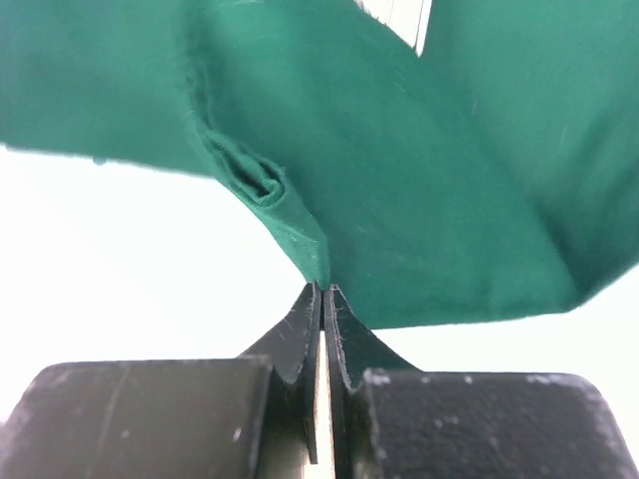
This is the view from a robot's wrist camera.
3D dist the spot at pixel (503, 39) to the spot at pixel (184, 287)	35.1 cm
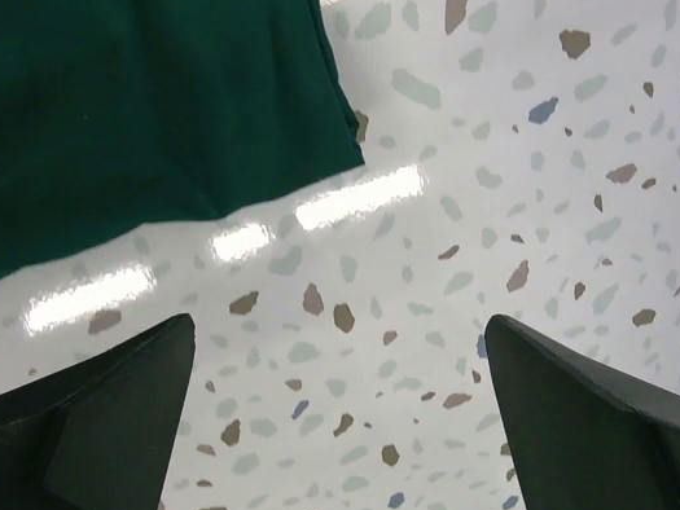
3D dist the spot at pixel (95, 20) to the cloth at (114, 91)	3.0 cm
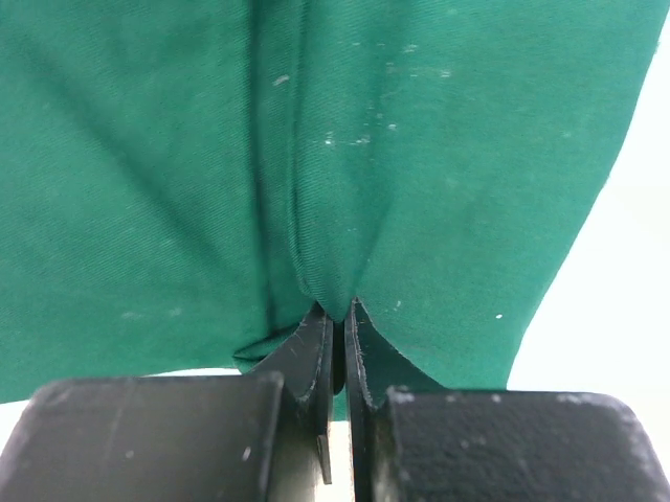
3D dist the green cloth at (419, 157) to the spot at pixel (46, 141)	11.8 cm
